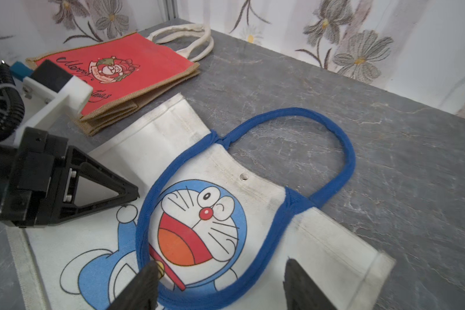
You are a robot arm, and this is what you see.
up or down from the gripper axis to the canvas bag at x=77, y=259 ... Down
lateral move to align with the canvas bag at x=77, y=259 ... Left by 150 millimetres
